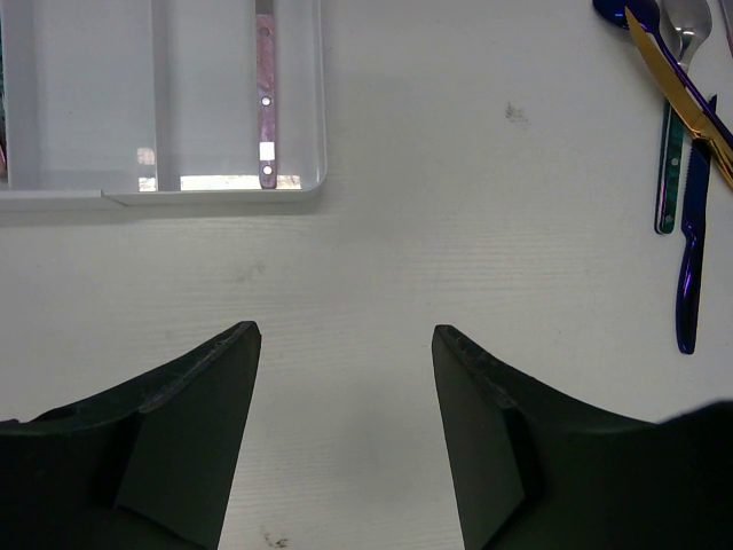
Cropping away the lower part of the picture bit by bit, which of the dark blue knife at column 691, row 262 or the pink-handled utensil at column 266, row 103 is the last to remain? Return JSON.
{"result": "the pink-handled utensil"}

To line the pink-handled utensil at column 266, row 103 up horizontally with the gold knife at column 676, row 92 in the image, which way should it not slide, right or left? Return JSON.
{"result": "left"}

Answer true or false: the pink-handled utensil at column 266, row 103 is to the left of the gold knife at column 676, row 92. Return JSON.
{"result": "true"}

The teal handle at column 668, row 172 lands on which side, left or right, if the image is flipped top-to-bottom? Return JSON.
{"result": "right"}

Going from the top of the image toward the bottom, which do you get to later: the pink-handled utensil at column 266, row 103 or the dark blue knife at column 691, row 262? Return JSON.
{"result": "the dark blue knife"}

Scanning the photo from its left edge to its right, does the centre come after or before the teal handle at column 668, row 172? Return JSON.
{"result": "before"}

